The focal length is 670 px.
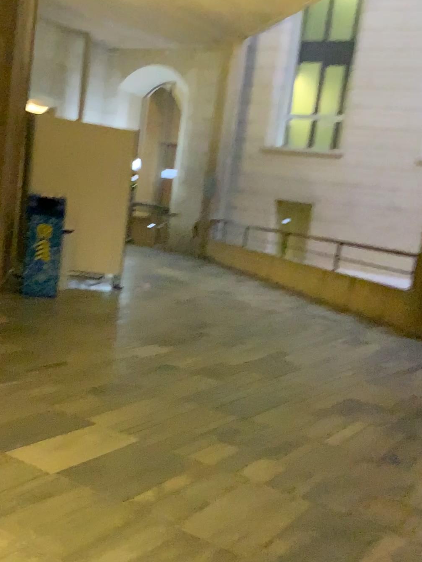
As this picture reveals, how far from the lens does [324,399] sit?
4.36 m

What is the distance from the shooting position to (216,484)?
2.75 metres

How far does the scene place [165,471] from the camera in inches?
111

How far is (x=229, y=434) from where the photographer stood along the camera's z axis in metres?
3.42

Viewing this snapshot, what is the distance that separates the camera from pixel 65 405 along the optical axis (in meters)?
3.46

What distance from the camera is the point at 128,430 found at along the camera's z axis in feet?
10.7

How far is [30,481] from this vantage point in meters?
2.52

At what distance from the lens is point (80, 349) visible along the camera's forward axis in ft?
15.3

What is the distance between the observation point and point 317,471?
304 cm
